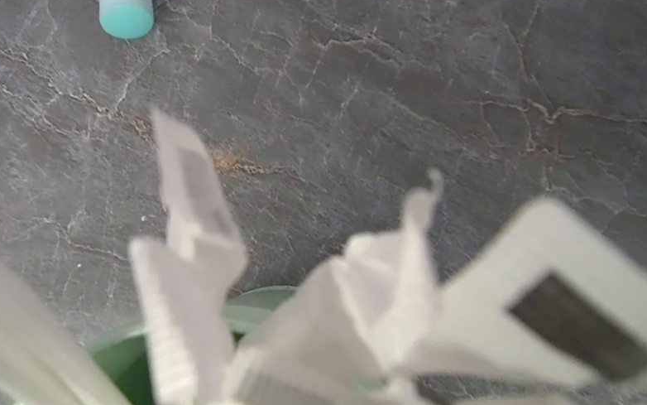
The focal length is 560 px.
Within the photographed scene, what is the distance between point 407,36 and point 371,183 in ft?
0.222

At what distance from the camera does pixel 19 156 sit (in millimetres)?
272

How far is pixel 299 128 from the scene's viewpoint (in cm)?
26.8

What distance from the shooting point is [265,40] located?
0.898 feet

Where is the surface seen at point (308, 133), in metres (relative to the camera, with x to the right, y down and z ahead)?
(-0.009, -0.031, 0.268)

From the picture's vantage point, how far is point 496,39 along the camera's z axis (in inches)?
10.62

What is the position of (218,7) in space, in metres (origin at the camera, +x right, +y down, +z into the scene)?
(-0.055, -0.092, 0.277)

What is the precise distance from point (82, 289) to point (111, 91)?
0.095 meters

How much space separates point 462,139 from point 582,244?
0.745 feet

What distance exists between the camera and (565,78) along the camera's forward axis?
0.267m

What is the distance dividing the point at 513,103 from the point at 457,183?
0.042 meters

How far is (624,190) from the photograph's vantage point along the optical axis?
0.855ft

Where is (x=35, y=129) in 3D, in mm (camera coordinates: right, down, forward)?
(-152, -36, 273)

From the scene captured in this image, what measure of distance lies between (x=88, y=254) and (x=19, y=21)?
12.6 centimetres

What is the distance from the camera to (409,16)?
27.2 cm

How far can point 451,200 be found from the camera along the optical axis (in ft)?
0.861

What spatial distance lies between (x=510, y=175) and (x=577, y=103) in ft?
0.136

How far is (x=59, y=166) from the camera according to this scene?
27.1 centimetres
